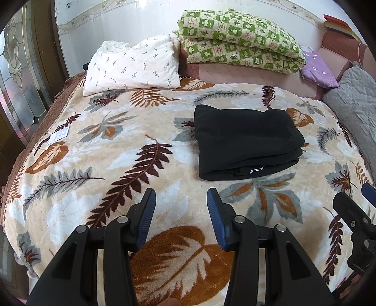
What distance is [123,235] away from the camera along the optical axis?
0.217 feet

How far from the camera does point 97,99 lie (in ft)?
1.528

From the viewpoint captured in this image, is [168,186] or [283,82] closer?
[168,186]

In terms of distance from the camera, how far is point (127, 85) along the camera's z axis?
1.436 feet

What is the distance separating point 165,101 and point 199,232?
0.361 m

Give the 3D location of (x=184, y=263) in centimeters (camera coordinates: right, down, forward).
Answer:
(0.5, 12.7, 13.2)

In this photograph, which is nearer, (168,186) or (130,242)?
(130,242)

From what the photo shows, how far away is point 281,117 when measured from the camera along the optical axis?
215mm

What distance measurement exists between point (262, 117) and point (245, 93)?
284mm

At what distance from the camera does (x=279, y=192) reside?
19.2 cm

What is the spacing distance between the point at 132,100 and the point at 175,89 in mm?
154

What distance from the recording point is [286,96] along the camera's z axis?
1.474 ft

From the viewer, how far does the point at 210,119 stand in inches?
9.66

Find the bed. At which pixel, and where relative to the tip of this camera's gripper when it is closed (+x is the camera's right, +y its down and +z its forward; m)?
[94, 165], offset (-0.165, -0.014, 0.111)

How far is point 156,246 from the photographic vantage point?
5.82 inches

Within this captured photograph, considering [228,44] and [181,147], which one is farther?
[228,44]

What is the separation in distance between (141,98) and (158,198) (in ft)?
1.143

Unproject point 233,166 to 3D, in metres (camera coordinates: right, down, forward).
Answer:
(0.072, 0.017, 0.192)

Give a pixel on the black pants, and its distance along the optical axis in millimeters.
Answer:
[246, 139], 210 millimeters
